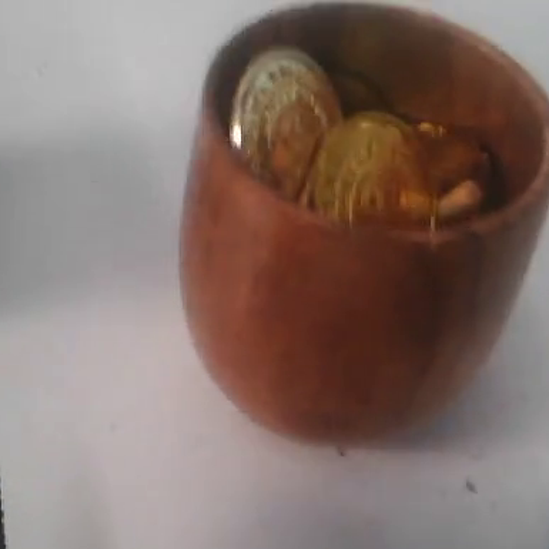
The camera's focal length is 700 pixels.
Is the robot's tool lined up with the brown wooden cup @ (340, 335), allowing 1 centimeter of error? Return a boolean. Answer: false
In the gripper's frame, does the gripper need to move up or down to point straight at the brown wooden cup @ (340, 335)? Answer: up
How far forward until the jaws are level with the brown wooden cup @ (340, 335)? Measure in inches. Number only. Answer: 0.5
